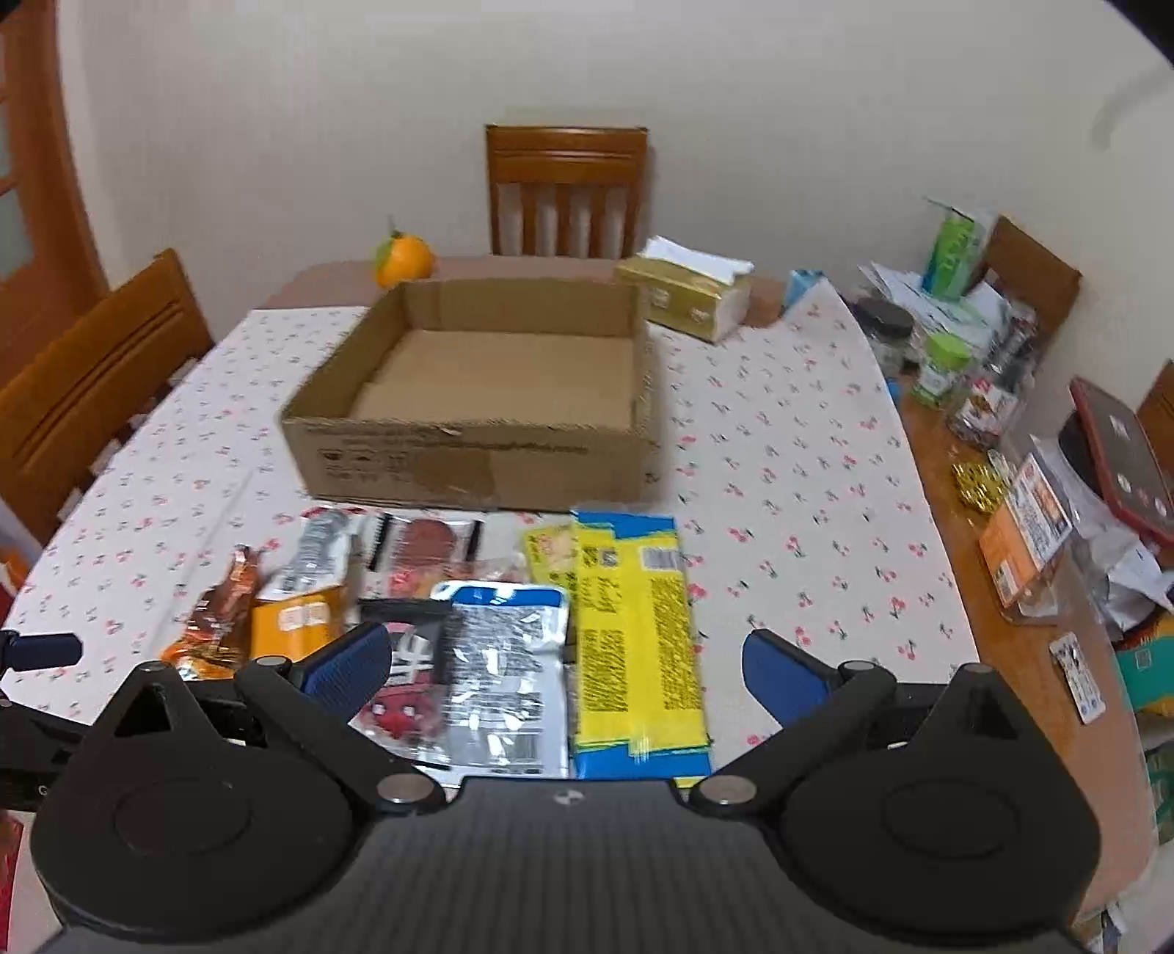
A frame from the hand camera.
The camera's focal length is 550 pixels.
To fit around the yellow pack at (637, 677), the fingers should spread 6.1 cm.
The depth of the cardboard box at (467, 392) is 46.8 cm.
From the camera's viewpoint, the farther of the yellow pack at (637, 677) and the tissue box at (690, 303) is the tissue box.
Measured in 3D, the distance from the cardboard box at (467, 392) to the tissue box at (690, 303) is 25.7 cm.
